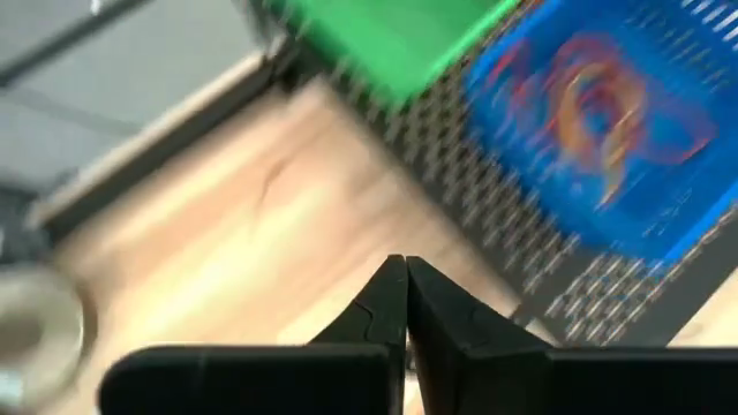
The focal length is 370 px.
Which way, left or right, should the blue basket at (672, 35) be pushed, as seen from the camera, to bring it to the middle of the picture?
Left.
Looking at a transparency of this image from the side where it reads correctly, is the blue basket at (672, 35) to the left or right?
Right.
